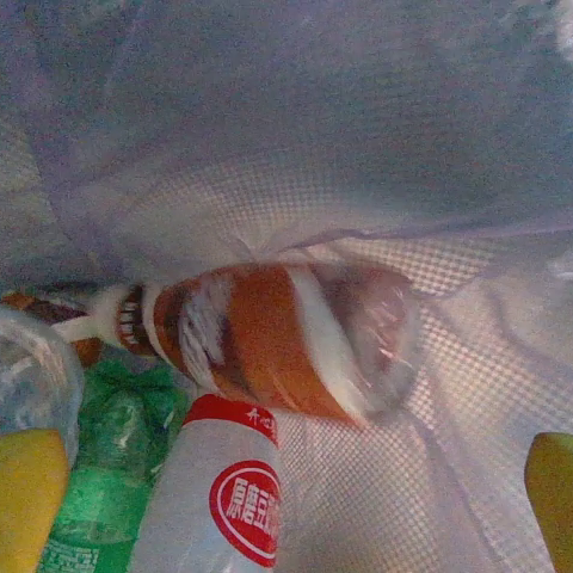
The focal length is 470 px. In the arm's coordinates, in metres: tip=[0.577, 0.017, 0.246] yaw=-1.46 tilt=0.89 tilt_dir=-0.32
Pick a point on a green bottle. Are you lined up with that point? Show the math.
Green bottle: pixel (133, 412)
Going straight down, the gripper lands at: (152, 442)
Error right in the picture ~ -0.012 m
Error up in the picture ~ 0.013 m
Picture right, in the arm's axes = (cos(yaw), sin(yaw)) = (cos(-1.46), sin(-1.46)) = (0.111, -0.994)
Picture up, in the arm's axes = (-sin(yaw), cos(yaw)) = (0.994, 0.111)
Move = error right * picture right + error up * picture up = -0.012 * (0.111, -0.994) + 0.013 * (0.994, 0.111) = (0.012, 0.013) m
New position = tip + move = (0.577, 0.017) + (0.012, 0.013) = (0.589, 0.030) m
Length of the move = sqrt(0.012**2 + 0.013**2) = 0.018 m
Lined up (within 0.02 m)? 0.018 < 0.02, so yes
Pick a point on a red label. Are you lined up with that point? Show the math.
Red label: pixel (244, 500)
Going straight down, the gripper lands at: (152, 442)
Error right in the picture ~ 0.024 m
Error up in the picture ~ -0.020 m
Picture right, in the arm's axes = (cos(yaw), sin(yaw)) = (cos(-1.46), sin(-1.46)) = (0.111, -0.994)
Picture up, in the arm's axes = (-sin(yaw), cos(yaw)) = (0.994, 0.111)
Move = error right * picture right + error up * picture up = 0.024 * (0.111, -0.994) + (-0.020) * (0.994, 0.111) = (-0.017, -0.026) m
New position = tip + move = (0.577, 0.017) + (-0.017, -0.026) = (0.560, -0.009) m
Length of the move = sqrt((-0.017)**2 + (-0.026)**2) = 0.031 m
Lined up (within 0.02 m)? 0.031 >= 0.02, so no
